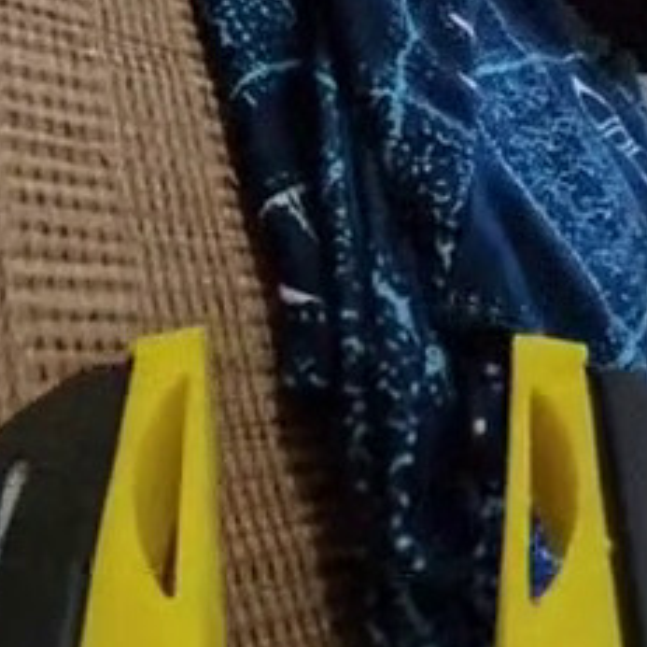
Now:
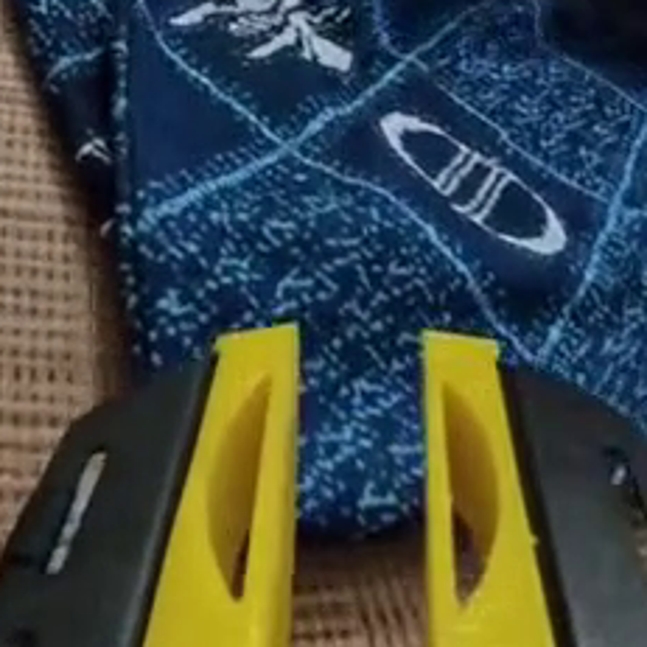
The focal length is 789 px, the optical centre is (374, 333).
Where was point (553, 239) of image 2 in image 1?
moved
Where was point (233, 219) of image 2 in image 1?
moved
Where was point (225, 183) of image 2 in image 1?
moved
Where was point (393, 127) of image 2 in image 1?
moved
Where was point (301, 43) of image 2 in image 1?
moved
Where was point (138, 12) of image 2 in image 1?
moved
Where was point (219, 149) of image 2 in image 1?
moved
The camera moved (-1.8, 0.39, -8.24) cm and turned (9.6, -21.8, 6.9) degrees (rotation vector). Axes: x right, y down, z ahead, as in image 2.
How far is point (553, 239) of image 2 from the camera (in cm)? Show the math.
Same point in image 1: it moved, so can't triangulate
Depth by eye ≈ 32.6 cm
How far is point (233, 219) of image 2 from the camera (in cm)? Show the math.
Same point in image 1: it moved, so can't triangulate
Depth by eye ≈ 26.2 cm
